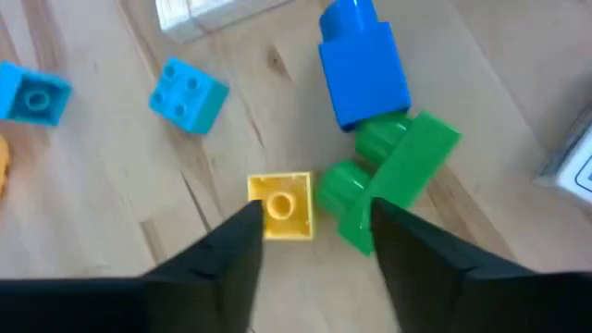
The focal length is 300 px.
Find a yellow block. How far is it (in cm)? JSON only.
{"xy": [282, 189], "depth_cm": 14.7}
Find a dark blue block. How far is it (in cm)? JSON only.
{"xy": [366, 83], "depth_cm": 12.8}
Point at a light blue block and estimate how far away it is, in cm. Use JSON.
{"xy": [188, 98], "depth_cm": 16.4}
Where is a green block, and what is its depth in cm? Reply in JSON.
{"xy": [408, 144], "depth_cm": 12.4}
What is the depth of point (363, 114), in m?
0.128
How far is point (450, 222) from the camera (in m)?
0.147
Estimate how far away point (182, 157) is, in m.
0.187
